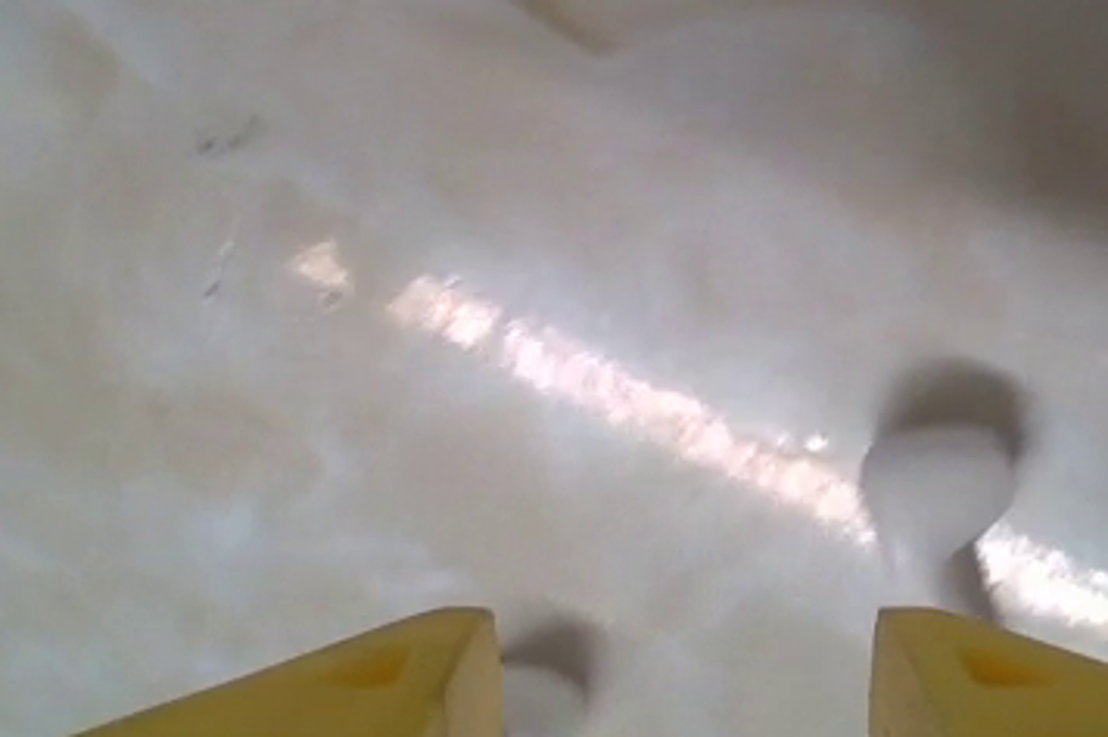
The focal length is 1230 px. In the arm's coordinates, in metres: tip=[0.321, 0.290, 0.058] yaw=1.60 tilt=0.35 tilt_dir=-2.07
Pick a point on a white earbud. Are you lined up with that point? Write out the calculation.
White earbud: at (938, 486)
Going straight down, the gripper lands at: (813, 406)
Offset right in the picture ≈ 0.014 m
Offset up in the picture ≈ -0.007 m
Picture right, in the arm's axes = (cos(yaw), sin(yaw)) = (cos(1.60), sin(1.60)) = (-0.029, 1.000)
Picture up, in the arm's axes = (-sin(yaw), cos(yaw)) = (-1.000, -0.029)
Move = offset right × picture right + offset up × picture up = 0.014 × (-0.029, 1.000) + (-0.007) × (-1.000, -0.029) = (0.007, 0.014) m
Target = tip + move = (0.321, 0.290) + (0.007, 0.014) = (0.328, 0.304) m
Length of the move = √(0.007² + 0.014²) = 0.016 m
Lined up (within 0.02 m)? 0.016 < 0.02, so yes
